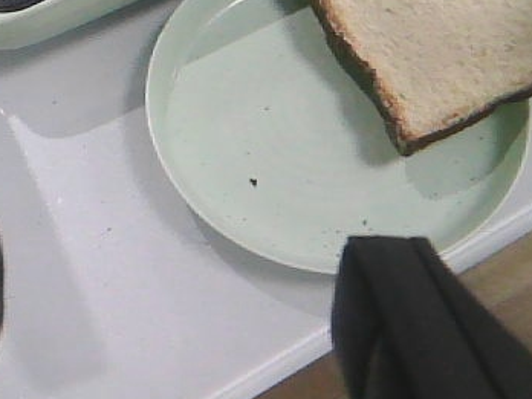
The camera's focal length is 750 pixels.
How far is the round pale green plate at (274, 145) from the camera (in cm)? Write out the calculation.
True size ~ 17.6 cm
Edges: (165, 29), (470, 232)
Size in pixels = sqrt((470 - 165)**2 + (232 - 29)**2) = 366 px
Distance from the camera = focal length * true size / size in pixels = 750 * 17.6 / 366 = 36.1 cm
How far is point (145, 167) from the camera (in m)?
0.38
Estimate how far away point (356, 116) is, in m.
0.38
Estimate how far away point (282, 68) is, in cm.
39.5
